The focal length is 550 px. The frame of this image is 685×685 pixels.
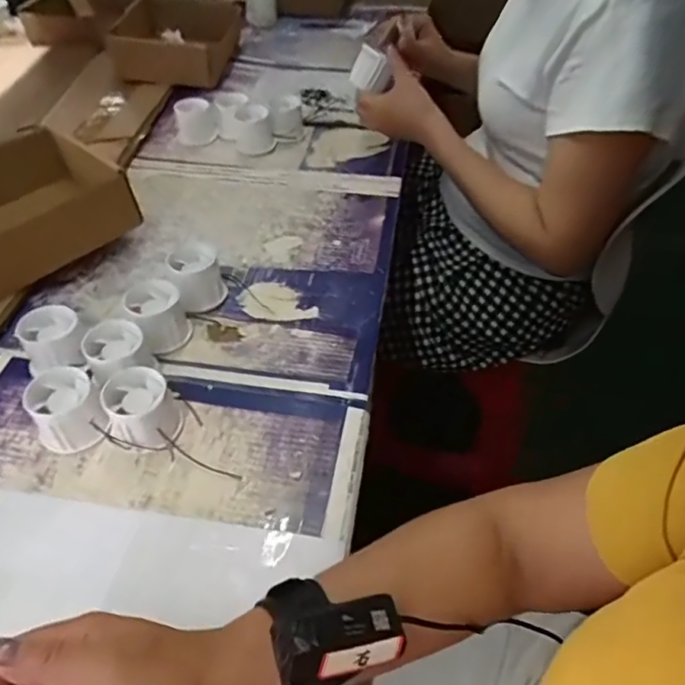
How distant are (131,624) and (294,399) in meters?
0.239

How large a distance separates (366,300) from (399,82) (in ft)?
1.056

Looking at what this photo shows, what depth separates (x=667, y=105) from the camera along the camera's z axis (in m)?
0.553

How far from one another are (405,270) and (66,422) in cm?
54.9

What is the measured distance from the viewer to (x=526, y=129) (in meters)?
0.679

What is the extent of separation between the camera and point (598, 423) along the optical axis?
182.1 centimetres

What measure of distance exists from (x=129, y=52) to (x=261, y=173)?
1.144 ft

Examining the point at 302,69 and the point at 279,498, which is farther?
the point at 302,69

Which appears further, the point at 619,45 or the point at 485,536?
the point at 619,45

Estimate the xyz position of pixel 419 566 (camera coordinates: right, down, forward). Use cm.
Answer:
(4.9, 14.3, 35.2)

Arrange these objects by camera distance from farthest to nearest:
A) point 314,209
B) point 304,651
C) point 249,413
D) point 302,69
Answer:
point 302,69, point 314,209, point 249,413, point 304,651

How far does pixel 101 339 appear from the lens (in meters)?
0.494

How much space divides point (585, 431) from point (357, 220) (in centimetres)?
147.3

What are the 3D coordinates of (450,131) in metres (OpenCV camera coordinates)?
(0.135, -0.264, 0.688)

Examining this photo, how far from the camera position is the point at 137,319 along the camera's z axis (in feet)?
1.675

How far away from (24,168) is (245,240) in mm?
326

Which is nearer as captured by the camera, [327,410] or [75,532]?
[75,532]

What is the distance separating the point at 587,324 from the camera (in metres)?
0.846

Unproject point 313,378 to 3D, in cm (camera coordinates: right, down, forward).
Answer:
(-2.8, 3.4, 51.8)

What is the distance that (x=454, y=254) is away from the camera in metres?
0.826

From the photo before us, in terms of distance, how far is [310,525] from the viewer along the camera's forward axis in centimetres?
42.0

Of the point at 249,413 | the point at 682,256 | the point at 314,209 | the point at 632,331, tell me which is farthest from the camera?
the point at 632,331

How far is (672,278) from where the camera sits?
53.58 inches
